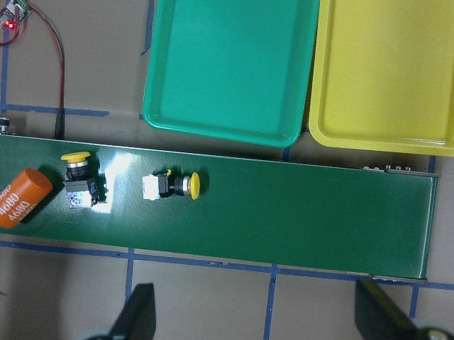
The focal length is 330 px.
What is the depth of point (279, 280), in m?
0.55
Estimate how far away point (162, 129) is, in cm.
53.0
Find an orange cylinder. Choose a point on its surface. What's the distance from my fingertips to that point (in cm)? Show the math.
Where the fingertips would meet: pixel (252, 288), depth ≈ 16.0 cm
Orange cylinder: pixel (30, 187), depth ≈ 46.2 cm
Ahead = object depth − fingertip depth = 46.2 − 16.0 = 30.2 cm
Right of the fingertips ≈ -28.9 cm
Down from the fingertips ≈ -3.3 cm
Total distance = √(ahead² + right² + down²) = √(30.2² + (-28.9)² + (-3.3)²) = 41.9 cm
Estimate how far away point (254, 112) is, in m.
0.54
